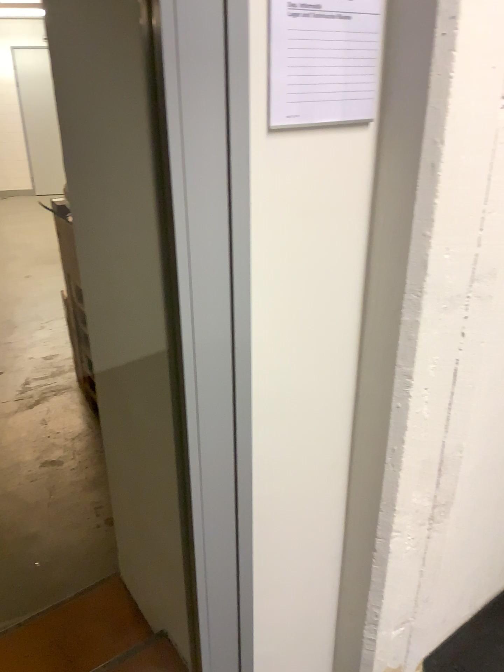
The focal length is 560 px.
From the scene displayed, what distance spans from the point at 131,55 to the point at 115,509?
58.0 inches

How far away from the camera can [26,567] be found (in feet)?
7.71

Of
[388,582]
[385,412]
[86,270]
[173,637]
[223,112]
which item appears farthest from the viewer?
[173,637]

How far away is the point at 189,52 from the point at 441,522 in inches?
49.6

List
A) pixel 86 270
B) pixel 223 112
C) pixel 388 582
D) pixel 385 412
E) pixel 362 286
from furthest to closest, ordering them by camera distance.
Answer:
pixel 86 270
pixel 388 582
pixel 385 412
pixel 362 286
pixel 223 112

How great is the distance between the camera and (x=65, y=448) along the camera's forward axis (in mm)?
3080

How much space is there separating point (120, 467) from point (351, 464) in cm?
82

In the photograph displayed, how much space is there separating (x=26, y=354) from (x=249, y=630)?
220 cm

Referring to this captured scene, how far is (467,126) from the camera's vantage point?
932 millimetres

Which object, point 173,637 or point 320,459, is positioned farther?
point 173,637

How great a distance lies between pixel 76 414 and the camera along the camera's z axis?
3.35 meters

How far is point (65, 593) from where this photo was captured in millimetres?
2221

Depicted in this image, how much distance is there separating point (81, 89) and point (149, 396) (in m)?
0.74

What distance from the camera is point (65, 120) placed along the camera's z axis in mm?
1347

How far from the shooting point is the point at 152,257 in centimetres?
117

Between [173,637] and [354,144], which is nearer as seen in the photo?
[354,144]

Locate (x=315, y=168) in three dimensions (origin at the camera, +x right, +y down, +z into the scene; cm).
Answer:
(11, -26, 92)

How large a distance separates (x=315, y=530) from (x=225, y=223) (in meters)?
0.78

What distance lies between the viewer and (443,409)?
1.20m

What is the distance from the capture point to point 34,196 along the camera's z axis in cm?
290

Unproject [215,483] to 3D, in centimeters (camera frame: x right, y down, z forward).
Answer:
(-7, 28, 103)

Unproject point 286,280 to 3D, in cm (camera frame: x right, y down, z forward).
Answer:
(6, -8, 97)
